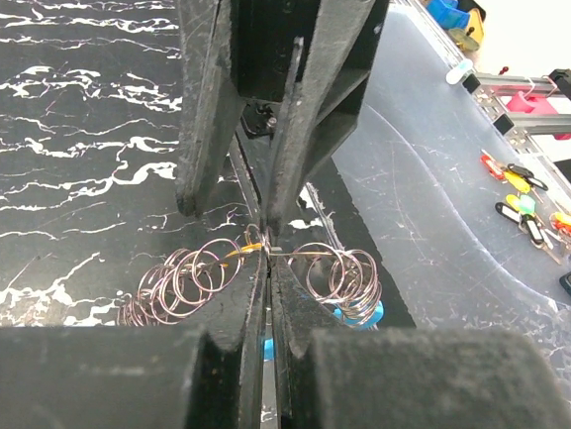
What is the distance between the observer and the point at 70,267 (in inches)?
12.79

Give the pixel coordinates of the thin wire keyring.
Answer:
[347,286]

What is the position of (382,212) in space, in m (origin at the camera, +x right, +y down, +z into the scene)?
(0.122, -0.003, 0.494)

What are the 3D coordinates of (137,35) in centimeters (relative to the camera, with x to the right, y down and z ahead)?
(-20.3, -24.5, 51.9)

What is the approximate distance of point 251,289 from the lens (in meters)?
0.104

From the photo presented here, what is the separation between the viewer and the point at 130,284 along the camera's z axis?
33.5 centimetres

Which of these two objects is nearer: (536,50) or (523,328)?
(523,328)

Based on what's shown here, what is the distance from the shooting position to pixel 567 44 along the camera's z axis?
1.938m

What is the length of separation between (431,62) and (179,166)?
0.784 m

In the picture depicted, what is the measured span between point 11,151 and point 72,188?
0.072m

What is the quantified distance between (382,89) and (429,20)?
14.78 inches

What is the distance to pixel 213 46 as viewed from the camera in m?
0.120

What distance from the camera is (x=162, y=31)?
0.541 metres

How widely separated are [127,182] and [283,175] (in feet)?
1.030

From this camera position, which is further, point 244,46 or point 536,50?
point 536,50

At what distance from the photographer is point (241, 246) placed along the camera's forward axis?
39.5cm

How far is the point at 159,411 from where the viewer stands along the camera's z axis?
0.096 feet

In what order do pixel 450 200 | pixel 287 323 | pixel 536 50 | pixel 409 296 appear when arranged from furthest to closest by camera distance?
1. pixel 536 50
2. pixel 450 200
3. pixel 409 296
4. pixel 287 323
